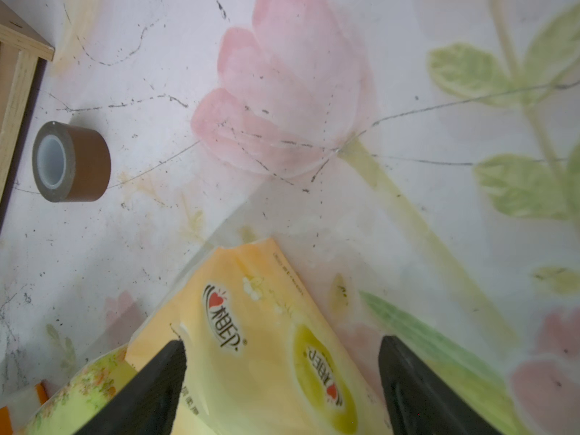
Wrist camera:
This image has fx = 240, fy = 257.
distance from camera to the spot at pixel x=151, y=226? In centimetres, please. 17.7cm
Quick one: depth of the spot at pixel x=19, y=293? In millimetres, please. 251mm
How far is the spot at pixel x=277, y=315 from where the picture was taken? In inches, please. 4.0in
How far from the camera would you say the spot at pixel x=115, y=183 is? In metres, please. 0.188m
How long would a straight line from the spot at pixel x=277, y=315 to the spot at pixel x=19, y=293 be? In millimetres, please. 325mm
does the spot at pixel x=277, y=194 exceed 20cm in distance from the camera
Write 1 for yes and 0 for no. 0
